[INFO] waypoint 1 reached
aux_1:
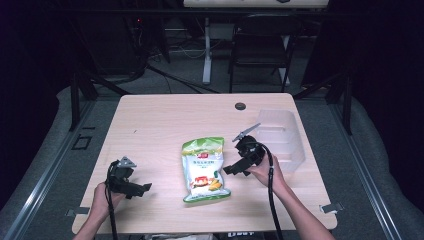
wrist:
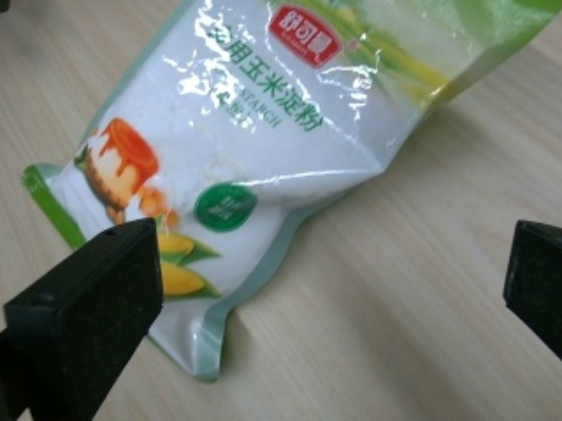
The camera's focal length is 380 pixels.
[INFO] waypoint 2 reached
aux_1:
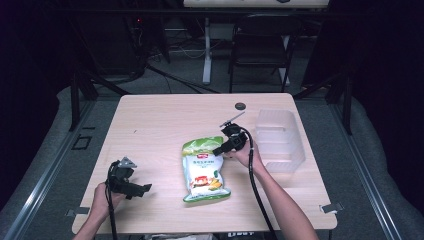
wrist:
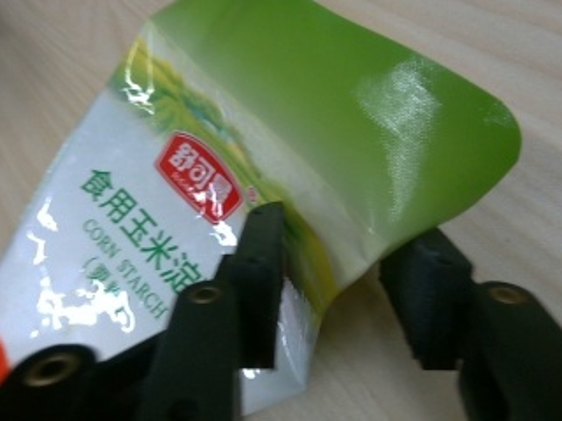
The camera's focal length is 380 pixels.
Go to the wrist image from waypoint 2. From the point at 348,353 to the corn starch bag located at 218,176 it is 0.08 m.
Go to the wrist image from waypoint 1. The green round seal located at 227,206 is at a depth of 0.16 m.
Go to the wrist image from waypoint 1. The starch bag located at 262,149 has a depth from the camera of 0.16 m.
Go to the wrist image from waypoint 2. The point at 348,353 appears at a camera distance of 0.13 m.
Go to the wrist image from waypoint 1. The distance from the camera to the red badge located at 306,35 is 0.16 m.
